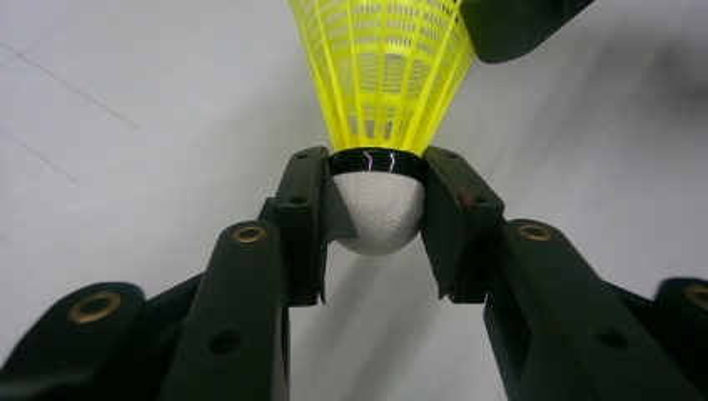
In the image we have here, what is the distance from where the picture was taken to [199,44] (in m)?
0.174

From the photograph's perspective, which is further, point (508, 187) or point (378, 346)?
point (508, 187)

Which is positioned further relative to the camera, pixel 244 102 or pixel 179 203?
pixel 244 102

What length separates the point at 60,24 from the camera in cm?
17.4

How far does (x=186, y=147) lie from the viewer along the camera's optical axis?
15.0 centimetres

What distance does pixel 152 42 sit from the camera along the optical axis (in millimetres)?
173

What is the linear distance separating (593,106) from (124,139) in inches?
8.46

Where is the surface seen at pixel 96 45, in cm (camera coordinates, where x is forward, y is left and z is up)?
(17.0, 12.2, 7.3)

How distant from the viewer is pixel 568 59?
0.187 meters

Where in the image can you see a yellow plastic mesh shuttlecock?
(384, 92)

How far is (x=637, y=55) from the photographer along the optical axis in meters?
0.191

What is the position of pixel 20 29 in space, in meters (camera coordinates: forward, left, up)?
(0.171, 0.157, 0.081)

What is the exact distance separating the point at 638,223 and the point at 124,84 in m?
0.231

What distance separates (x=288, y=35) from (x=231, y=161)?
75 mm

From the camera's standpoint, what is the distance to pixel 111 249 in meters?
0.131

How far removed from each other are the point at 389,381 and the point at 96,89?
0.564 feet

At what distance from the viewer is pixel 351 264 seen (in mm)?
135

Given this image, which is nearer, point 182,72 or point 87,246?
point 87,246
